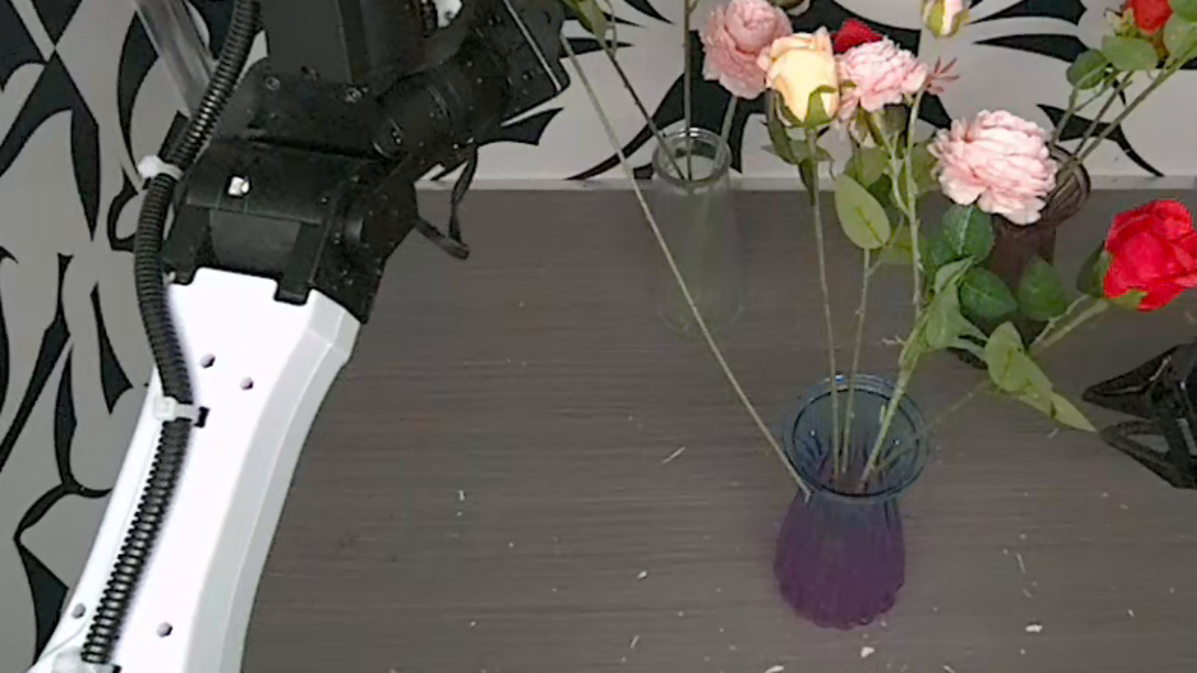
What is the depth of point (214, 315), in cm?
45.6
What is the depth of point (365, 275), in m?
0.500
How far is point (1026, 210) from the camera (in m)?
0.705
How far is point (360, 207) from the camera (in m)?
0.474
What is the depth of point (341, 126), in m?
0.504
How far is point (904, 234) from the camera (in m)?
0.765
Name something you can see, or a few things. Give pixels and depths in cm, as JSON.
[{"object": "clear glass vase", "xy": [696, 219], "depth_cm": 104.7}]
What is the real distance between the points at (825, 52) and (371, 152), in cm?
30.8
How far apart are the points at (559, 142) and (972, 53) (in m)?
0.444
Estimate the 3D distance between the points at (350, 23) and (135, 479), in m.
0.201
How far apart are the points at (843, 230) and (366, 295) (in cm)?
36.1
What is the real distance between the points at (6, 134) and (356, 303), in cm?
58.8
